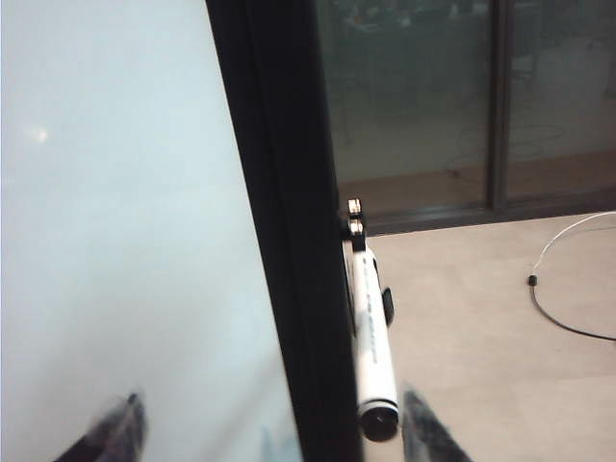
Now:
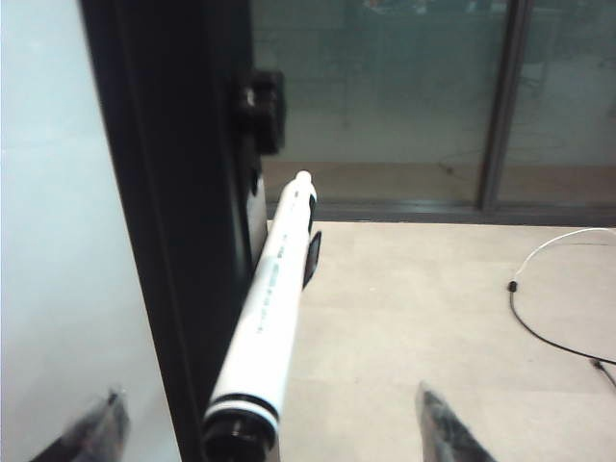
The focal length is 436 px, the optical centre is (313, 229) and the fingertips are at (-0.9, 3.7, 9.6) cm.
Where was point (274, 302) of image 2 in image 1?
[377, 342]
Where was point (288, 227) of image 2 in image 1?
[367, 288]
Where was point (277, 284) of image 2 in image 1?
[375, 330]
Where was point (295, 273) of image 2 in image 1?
[381, 320]
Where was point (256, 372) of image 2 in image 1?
[381, 386]
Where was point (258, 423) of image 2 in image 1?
[389, 412]
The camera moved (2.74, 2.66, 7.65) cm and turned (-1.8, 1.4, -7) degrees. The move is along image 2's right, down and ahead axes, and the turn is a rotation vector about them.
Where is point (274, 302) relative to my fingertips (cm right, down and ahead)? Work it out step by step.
Same point in image 1: (377, 342)
Lens distortion: small
With the camera's turn undone = (377, 342) rotated by (1.8, -1.4, 7) degrees = (352, 333)
Parallax in x = 352 - 274 = 78 px
Pixels from centre = 352 - 313 = 39 px
Depth = (focal length * move right - pixels from centre * move ahead) / parallax = (436 * 2.74 - 39 * 7.65) / 78 = (1194.64 - 298.35) / 78 = 896.29 / 78 = 11.5 cm
Right of the camera = (x - centre x) * depth / focal length = (274 - 313) * 11.5 / 436 = -1.0 cm
Down from the camera = (y - centre y) * depth / focal length = (302 - 229) * 11.5 / 436 = 1.9 cm
Offset = (right, down, depth) - fingertips = (-1.0, 1.9, 11.5) - (-0.9, 3.7, 9.6) = (-0.1, -1.8, 1.9) cm
Between the fingers? no
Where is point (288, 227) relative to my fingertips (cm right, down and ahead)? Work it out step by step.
Same point in image 1: (367, 288)
Lens distortion: small
With the camera's turn undone = (367, 288) rotated by (1.8, -1.4, 7) degrees = (349, 279)
Parallax in x = 349 - 288 = 61 px
Pixels from centre = 349 - 313 = 36 px
Depth = (focal length * move right - pixels from centre * move ahead) / parallax = (436 * 2.74 - 36 * 7.65) / 61 = (1194.64 - 275.4) / 61 = 919.24 / 61 = 15.1 cm
Right of the camera = (x - centre x) * depth / focal length = (288 - 313) * 15.1 / 436 = -0.9 cm
Down from the camera = (y - centre y) * depth / focal length = (227 - 229) * 15.1 / 436 = -0.1 cm
Offset = (right, down, depth) - fingertips = (-0.9, -0.1, 15.1) - (-0.9, 3.7, 9.6) = (0.0, -3.8, 5.5) cm
Between the fingers? no
